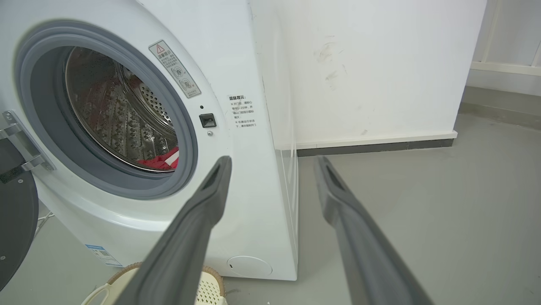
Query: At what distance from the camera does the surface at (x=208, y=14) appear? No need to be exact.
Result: Roughly 229 millimetres.
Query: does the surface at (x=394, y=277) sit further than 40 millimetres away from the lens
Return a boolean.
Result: True
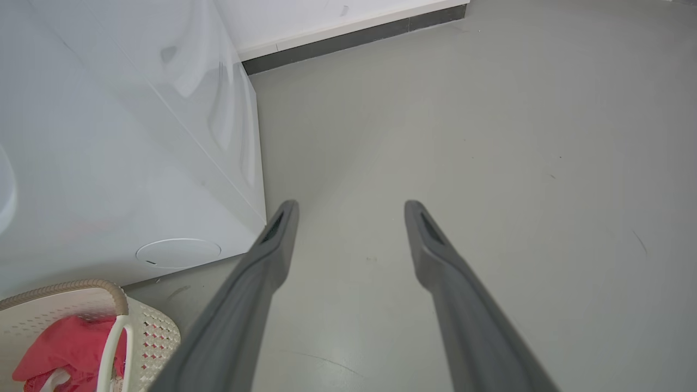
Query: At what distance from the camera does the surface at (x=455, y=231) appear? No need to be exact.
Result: Roughly 465 millimetres.
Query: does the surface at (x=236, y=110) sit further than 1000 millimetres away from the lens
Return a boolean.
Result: False
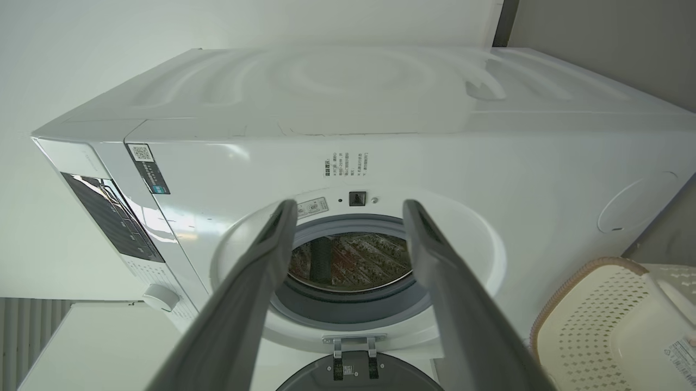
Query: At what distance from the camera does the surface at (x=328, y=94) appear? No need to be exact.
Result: Roughly 370 millimetres.
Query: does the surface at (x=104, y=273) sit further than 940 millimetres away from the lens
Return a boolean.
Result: True
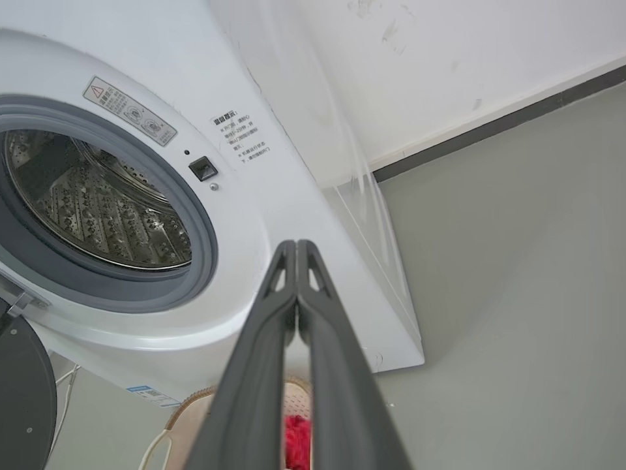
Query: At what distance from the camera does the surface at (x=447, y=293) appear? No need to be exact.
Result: Roughly 642 millimetres.
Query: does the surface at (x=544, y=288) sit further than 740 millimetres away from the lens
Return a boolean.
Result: False
